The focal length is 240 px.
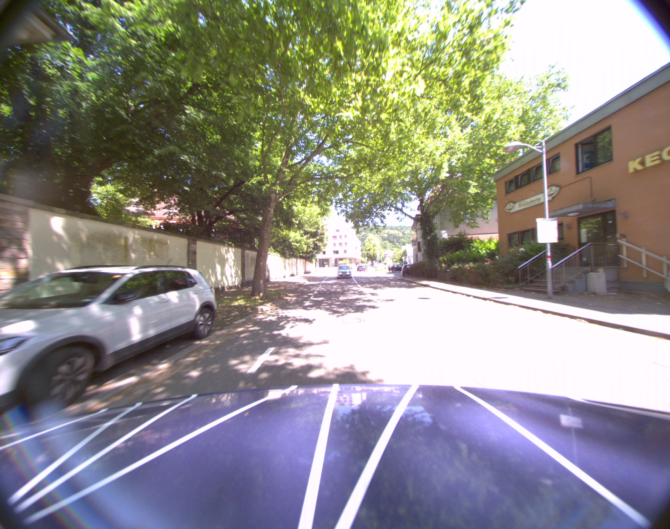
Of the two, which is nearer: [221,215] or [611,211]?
[611,211]

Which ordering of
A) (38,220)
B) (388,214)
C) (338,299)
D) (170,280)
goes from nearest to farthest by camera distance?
(170,280) < (38,220) < (338,299) < (388,214)

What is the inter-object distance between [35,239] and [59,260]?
649mm

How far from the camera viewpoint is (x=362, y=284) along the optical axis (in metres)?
20.9

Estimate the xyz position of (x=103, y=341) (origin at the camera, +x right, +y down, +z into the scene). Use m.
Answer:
(-2.96, 0.94, 2.99)

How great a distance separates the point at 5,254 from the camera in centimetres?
485

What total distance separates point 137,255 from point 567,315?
1381cm

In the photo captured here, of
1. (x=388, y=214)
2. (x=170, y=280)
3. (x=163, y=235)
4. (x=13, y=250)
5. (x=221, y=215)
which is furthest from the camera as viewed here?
(x=388, y=214)

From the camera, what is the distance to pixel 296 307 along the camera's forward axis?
31.5ft

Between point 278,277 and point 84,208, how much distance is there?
16.2m

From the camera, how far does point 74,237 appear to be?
20.1 feet

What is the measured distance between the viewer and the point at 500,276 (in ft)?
37.6

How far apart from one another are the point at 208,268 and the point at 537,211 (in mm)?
17876

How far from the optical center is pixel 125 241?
759 cm

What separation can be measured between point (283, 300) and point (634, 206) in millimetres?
14328

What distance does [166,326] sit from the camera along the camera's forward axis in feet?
13.3

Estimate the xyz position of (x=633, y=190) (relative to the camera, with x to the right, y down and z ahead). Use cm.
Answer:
(1095, -283, 865)

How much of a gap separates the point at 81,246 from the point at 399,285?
17.3 m

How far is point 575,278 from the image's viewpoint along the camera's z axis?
9.41m

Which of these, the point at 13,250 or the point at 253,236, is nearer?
the point at 13,250

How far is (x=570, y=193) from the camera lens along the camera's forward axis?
11.0m

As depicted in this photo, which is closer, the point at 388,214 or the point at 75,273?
the point at 75,273

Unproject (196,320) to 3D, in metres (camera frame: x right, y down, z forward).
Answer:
(-2.93, 1.11, 4.93)
